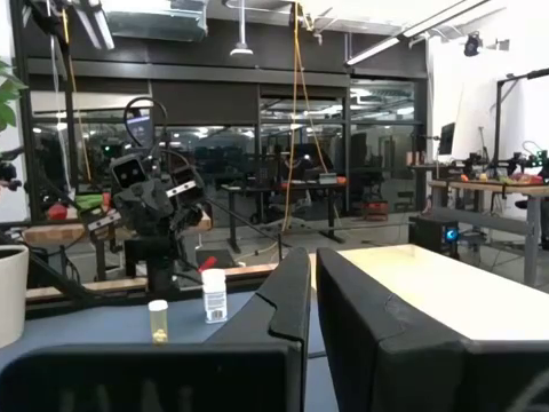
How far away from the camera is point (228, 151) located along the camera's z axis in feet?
14.652

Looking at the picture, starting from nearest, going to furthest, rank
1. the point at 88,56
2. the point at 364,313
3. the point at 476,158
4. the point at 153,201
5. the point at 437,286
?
1. the point at 364,313
2. the point at 437,286
3. the point at 153,201
4. the point at 476,158
5. the point at 88,56

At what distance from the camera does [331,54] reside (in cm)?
472.7

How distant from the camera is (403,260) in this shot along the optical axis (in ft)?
1.444

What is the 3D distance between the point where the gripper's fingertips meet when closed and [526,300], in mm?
290

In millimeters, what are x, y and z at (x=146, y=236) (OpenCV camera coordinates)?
(-239, 57, 707)

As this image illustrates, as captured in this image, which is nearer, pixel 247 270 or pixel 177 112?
pixel 247 270

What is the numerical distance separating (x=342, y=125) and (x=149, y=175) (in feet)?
14.598

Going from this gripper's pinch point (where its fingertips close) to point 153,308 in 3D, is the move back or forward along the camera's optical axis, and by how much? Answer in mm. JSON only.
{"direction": "forward", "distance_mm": 452}

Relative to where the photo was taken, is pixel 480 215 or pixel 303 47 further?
pixel 303 47

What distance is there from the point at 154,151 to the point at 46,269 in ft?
0.983

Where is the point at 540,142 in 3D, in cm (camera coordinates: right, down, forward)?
(270.8, -64.7, 367.8)

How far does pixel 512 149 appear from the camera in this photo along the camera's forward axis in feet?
12.415

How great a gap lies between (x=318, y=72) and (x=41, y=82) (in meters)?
3.021

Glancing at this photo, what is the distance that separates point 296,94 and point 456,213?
8.013 feet

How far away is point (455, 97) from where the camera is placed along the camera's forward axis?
4376 mm

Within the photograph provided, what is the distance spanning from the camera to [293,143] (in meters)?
4.557

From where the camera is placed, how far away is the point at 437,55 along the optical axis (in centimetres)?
455.4

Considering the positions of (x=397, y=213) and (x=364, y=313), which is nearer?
(x=364, y=313)

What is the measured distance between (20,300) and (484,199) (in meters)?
3.674

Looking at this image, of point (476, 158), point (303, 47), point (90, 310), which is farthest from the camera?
point (303, 47)

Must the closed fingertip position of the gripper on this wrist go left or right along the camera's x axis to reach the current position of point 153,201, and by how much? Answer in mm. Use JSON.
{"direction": "left", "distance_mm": 191}

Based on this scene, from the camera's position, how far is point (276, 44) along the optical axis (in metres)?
4.551

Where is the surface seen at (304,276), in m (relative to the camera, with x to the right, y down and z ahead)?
(0.007, 0.016, 0.084)

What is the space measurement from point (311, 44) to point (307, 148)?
1309 millimetres

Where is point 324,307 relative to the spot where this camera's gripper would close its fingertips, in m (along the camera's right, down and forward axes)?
(-0.001, 0.008, -0.016)

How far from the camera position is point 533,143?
141.26 inches
